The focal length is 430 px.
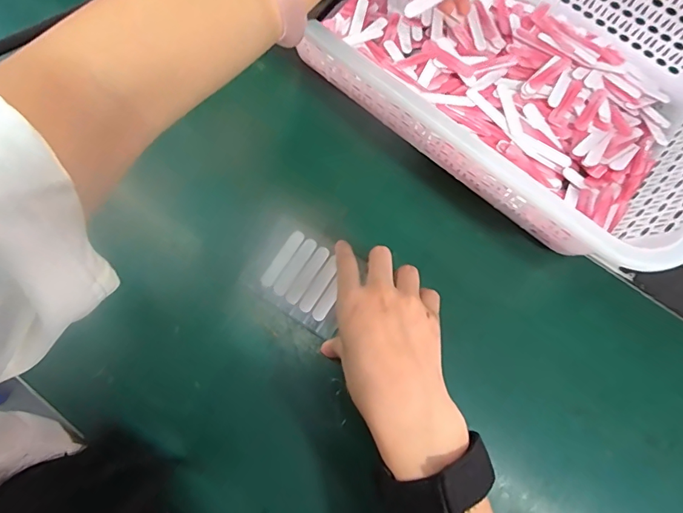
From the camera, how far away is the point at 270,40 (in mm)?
218

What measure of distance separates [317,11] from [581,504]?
39.4 cm

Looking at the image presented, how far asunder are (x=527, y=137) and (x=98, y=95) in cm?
34.3

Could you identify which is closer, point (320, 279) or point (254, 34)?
point (254, 34)

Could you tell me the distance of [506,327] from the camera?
0.353 metres

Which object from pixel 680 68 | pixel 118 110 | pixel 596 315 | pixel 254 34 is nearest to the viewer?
pixel 118 110

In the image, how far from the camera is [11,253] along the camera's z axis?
0.442 ft

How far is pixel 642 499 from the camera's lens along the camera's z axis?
0.330 meters

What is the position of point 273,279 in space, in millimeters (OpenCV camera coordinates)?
(-55, 18, 332)

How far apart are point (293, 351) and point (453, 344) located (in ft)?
0.418

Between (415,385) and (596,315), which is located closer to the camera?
(415,385)

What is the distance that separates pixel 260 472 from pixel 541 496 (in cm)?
20.2

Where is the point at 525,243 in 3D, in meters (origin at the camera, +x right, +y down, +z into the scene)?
(0.149, -0.011, 0.368)

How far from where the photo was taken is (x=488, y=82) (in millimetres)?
395

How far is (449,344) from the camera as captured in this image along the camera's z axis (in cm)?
34.8

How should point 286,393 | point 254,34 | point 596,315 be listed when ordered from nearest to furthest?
point 254,34
point 286,393
point 596,315

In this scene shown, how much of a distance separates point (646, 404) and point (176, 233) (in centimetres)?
39.0

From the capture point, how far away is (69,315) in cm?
18.0

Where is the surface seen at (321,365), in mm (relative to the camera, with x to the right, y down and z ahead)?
(-17, 84, 330)

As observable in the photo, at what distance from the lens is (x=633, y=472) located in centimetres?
33.5

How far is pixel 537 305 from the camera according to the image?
35.7cm

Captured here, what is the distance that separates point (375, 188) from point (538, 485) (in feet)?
0.845

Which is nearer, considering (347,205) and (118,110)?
(118,110)
